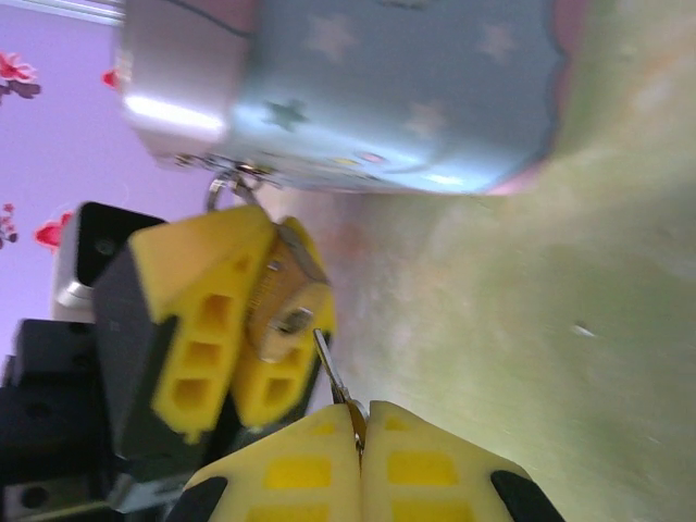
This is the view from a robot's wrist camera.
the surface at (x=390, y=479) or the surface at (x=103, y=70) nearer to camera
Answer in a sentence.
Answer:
Of the surface at (x=103, y=70) and the surface at (x=390, y=479), the one nearer the lens is the surface at (x=390, y=479).
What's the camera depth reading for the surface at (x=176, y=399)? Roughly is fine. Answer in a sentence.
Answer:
From the lens, the surface at (x=176, y=399) is about 11 centimetres away.
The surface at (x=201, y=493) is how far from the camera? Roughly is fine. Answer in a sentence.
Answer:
As far as I can tell, the surface at (x=201, y=493) is 6 centimetres from the camera.
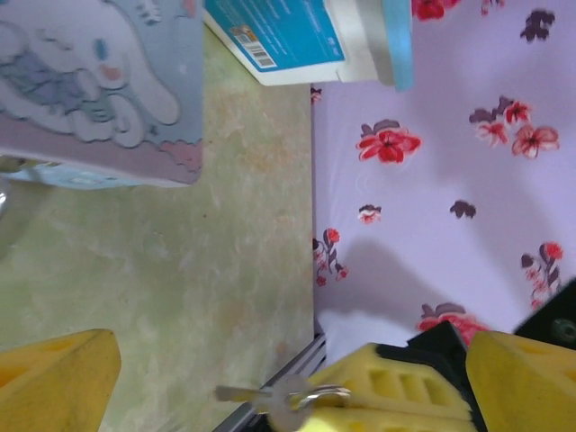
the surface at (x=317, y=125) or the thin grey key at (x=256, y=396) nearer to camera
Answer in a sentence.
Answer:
Of the thin grey key at (x=256, y=396) and the surface at (x=317, y=125), the one nearer the lens is the thin grey key at (x=256, y=396).
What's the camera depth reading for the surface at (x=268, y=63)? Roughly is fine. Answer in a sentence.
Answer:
From the lens, the surface at (x=268, y=63) is about 39 centimetres away.
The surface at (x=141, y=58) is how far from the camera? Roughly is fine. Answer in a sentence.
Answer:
As far as I can tell, the surface at (x=141, y=58) is 15 centimetres from the camera.
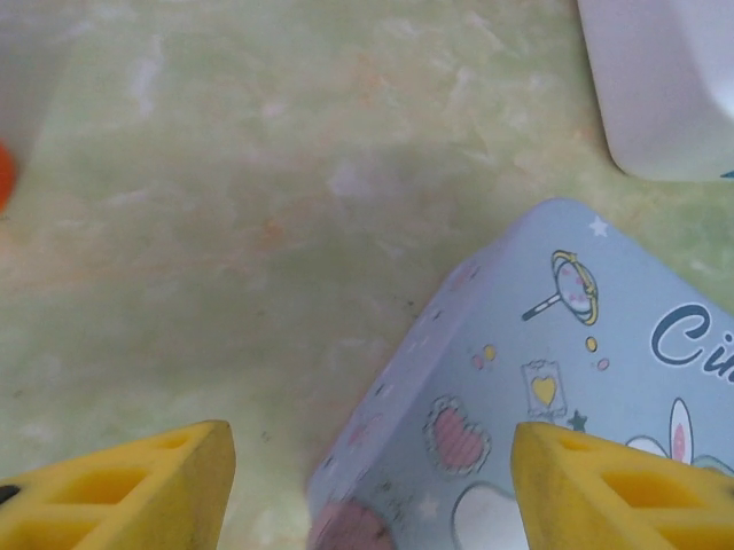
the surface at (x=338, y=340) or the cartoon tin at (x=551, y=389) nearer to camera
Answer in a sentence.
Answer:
Of the cartoon tin at (x=551, y=389) and the surface at (x=338, y=340), the one nearer the lens is the cartoon tin at (x=551, y=389).
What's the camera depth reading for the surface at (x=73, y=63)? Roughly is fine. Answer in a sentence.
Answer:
From the lens, the surface at (x=73, y=63) is about 19 centimetres away.
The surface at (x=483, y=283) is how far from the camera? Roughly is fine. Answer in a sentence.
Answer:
As far as I can tell, the surface at (x=483, y=283) is 13 centimetres from the camera.
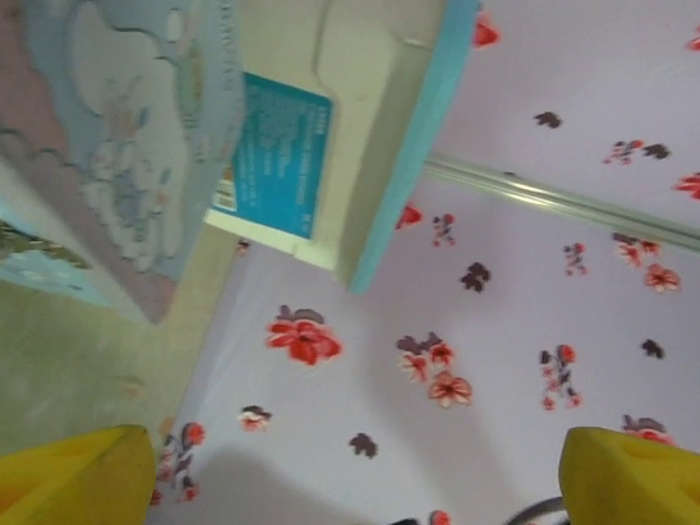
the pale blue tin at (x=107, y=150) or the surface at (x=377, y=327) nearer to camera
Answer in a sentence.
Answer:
Of the surface at (x=377, y=327) and the pale blue tin at (x=107, y=150), the one nearer the lens is the pale blue tin at (x=107, y=150).
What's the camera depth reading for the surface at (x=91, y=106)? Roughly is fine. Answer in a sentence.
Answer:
From the lens, the surface at (x=91, y=106) is about 13 centimetres away.
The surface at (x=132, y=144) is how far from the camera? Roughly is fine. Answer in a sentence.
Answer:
As far as I can tell, the surface at (x=132, y=144) is 15 centimetres from the camera.
